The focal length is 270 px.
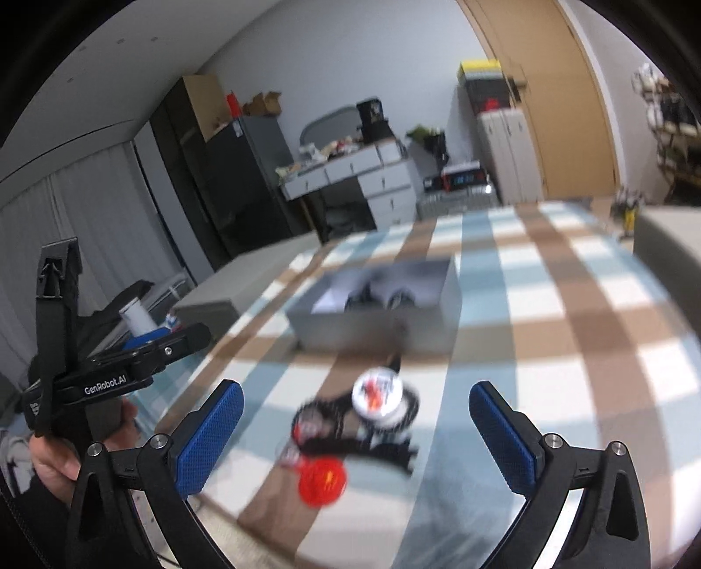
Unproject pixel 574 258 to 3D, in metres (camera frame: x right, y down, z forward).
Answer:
(0.310, -0.066, 0.290)

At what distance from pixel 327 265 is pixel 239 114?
230.4 centimetres

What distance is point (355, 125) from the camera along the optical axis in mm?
1802

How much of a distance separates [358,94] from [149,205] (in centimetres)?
272.6

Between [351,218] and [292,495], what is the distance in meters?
2.036

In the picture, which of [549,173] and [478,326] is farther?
[549,173]

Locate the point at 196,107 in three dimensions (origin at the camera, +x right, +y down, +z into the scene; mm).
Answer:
(-1506, -1838, 1686)

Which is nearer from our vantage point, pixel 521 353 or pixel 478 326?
pixel 521 353

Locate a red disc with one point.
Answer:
(323,482)

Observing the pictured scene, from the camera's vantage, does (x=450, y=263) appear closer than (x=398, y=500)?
No

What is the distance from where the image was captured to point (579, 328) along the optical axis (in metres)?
0.197

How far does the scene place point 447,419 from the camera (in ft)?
0.618

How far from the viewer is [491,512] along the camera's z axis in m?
0.112

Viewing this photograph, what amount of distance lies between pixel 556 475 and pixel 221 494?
257 millimetres

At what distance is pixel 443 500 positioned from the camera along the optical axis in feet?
0.436

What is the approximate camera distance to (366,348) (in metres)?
0.292

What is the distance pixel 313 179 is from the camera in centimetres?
178.3

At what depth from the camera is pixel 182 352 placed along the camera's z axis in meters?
0.149
